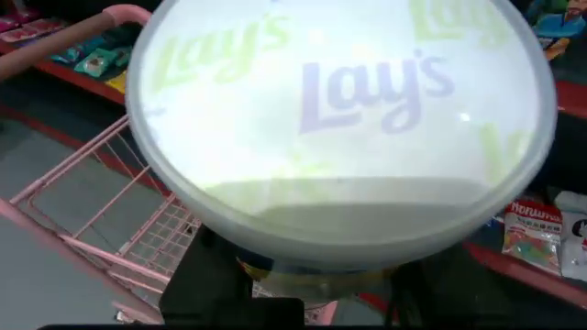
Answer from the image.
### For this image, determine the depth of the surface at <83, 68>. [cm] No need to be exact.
Roughly 100 centimeters from the viewpoint.

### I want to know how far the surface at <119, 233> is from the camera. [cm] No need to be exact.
It's roughly 114 centimeters from the lens.

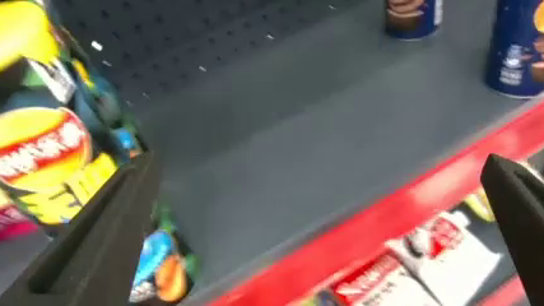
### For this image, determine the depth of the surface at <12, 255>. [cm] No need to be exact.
Roughly 38 centimeters from the viewpoint.

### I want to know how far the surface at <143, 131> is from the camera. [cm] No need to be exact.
It's roughly 47 centimeters from the lens.

